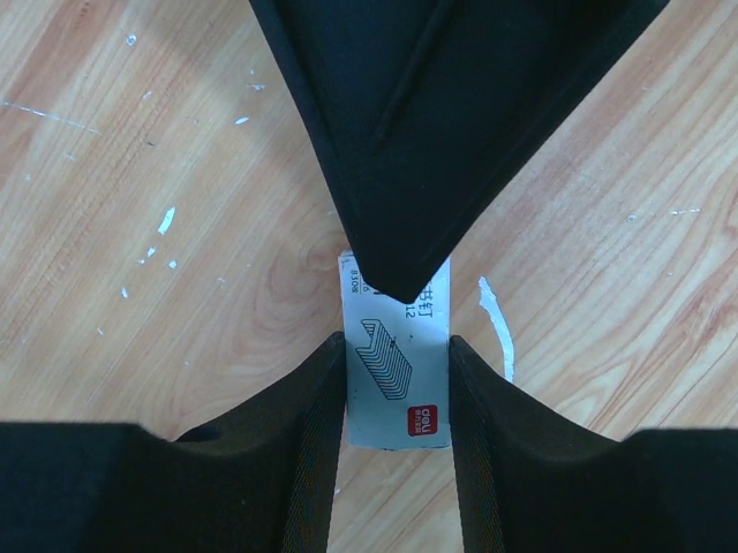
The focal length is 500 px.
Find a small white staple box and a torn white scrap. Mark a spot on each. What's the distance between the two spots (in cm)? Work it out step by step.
Small white staple box: pixel (396, 399), depth: about 13.6 cm
Torn white scrap: pixel (497, 328), depth: about 15.3 cm
Offset in the image plane: about 3.6 cm
Depth offset = 15.3 - 13.6 = 1.7 cm
Straight-line distance = sqrt(offset in the image plane^2 + depth offset^2) = sqrt(3.6^2 + 1.7^2) = 4.0 cm
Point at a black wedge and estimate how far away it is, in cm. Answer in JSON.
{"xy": [421, 137], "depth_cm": 8.8}
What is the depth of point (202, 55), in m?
0.15
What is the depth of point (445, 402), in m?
0.14
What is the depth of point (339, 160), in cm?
9.3
